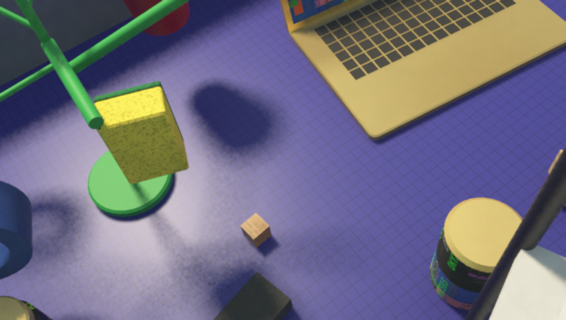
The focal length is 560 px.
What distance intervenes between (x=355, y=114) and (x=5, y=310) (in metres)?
0.44

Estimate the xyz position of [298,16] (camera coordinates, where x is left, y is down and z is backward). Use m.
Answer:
(-0.021, -0.202, -0.790)

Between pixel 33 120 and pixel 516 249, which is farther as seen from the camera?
pixel 33 120

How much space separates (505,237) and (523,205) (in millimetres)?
156

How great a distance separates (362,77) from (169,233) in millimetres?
320

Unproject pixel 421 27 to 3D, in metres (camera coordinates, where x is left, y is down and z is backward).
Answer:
(-0.192, -0.185, -0.779)

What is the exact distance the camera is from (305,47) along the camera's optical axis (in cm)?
77.9

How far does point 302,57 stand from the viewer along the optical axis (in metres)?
0.79

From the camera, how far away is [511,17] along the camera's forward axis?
0.78 metres

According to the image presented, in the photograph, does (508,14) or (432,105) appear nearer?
(432,105)

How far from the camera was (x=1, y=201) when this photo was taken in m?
0.48

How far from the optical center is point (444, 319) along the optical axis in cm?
57.2

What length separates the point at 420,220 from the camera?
63.4cm

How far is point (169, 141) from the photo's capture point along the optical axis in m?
0.49

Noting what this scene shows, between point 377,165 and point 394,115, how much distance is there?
72mm

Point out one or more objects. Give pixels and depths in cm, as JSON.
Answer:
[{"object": "sponge", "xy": [141, 132], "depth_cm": 47.2}, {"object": "block", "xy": [255, 230], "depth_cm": 62.0}, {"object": "can", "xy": [471, 249], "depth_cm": 49.5}]

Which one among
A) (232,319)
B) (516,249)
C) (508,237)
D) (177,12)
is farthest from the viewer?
(177,12)

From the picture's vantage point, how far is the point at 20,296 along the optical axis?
0.63 meters
